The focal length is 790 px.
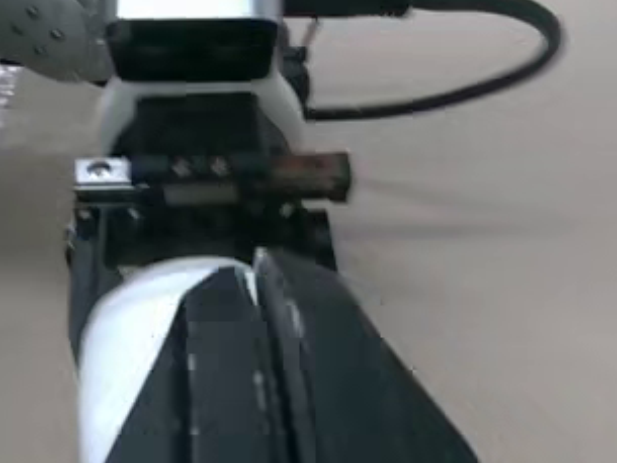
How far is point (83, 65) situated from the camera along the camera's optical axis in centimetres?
28.6

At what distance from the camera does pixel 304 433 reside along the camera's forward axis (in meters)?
0.066

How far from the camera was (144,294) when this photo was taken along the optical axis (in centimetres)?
15.9

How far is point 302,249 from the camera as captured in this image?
0.228m

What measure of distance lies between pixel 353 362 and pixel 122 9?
134 millimetres

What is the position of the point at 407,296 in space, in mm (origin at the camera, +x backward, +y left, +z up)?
(-301, -35, -23)

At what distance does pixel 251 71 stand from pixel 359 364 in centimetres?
14.2

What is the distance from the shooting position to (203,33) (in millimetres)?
186

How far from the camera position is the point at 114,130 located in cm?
22.9

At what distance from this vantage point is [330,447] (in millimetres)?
64

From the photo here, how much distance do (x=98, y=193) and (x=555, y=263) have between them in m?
0.185

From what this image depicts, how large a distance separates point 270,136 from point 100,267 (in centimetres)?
6.2

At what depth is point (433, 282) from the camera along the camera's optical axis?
12.08 inches

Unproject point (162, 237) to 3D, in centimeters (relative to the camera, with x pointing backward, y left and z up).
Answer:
(-22.1, 4.1, -0.2)

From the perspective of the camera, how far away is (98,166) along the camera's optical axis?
0.214 metres

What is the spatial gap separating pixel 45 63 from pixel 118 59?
11.6cm

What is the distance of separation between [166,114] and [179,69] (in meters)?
0.028

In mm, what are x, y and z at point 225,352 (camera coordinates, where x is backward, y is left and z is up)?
(-72, 8, -11)
